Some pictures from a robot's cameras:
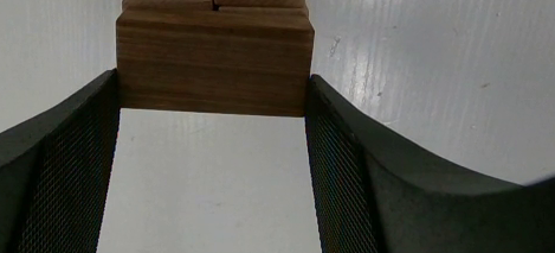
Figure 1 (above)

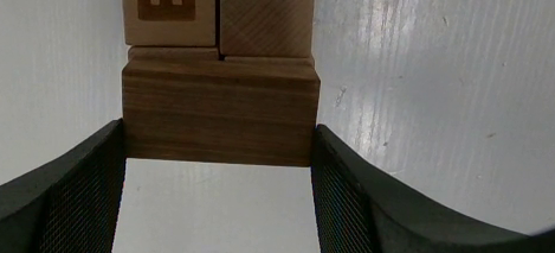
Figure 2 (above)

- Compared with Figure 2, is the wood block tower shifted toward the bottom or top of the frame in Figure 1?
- top
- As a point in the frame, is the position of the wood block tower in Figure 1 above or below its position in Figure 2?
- above
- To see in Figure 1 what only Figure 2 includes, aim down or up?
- up
